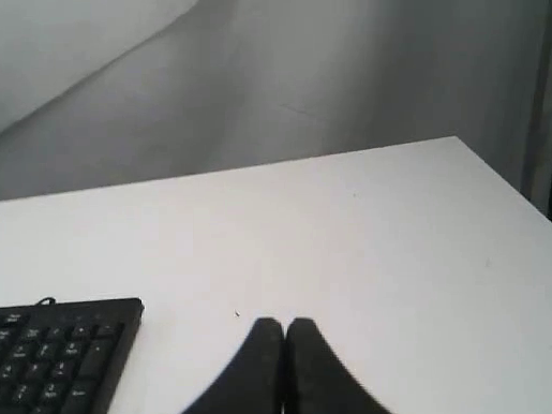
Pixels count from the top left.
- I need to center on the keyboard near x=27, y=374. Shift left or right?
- Left.
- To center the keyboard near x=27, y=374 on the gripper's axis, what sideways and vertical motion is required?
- Left: 6.5 inches, down: 5.4 inches.
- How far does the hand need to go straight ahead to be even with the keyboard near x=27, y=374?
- 7.9 inches.
